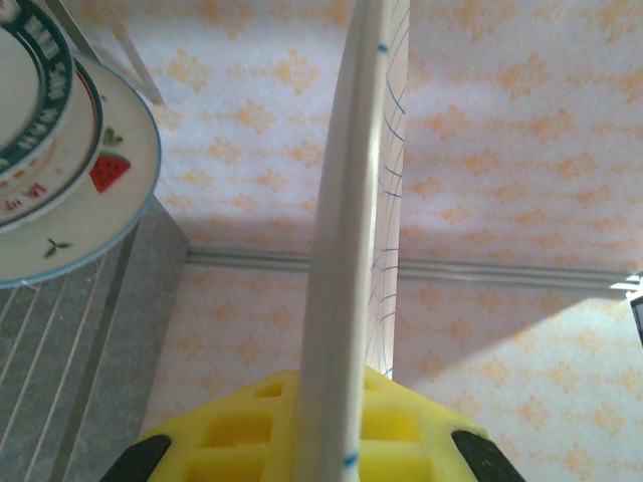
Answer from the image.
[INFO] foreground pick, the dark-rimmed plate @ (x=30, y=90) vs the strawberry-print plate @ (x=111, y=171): The dark-rimmed plate.
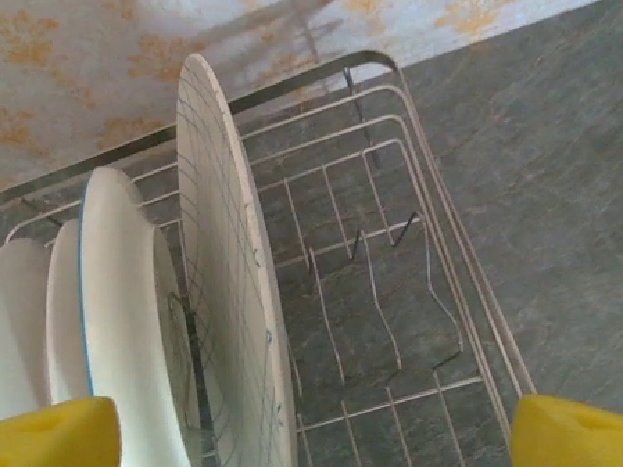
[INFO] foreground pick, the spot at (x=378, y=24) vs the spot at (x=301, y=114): The spot at (x=378, y=24).
